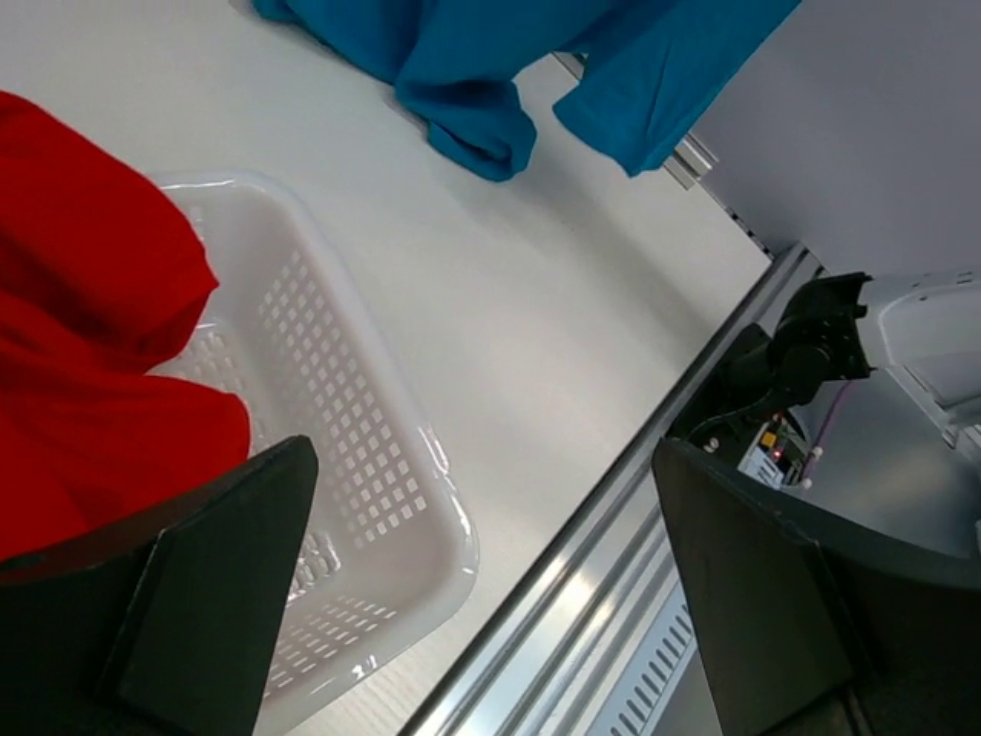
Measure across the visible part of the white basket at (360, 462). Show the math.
Physical size ~ 26.2 cm
Edge pixels: (238, 176), (375, 669)
Size in the image = sqrt((375 - 238)**2 + (669 - 176)**2) = 512 px
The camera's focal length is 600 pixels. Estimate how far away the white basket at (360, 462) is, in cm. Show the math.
Distance from the camera = focal length * physical size / size in the image = 600 * 26.2 / 512 = 30.7 cm
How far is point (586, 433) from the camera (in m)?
0.494
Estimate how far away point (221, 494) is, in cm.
10.2
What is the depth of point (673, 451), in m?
0.138
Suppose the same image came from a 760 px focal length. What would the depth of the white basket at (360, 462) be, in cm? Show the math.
Distance from the camera = focal length * physical size / size in the image = 760 * 26.2 / 512 = 38.9 cm
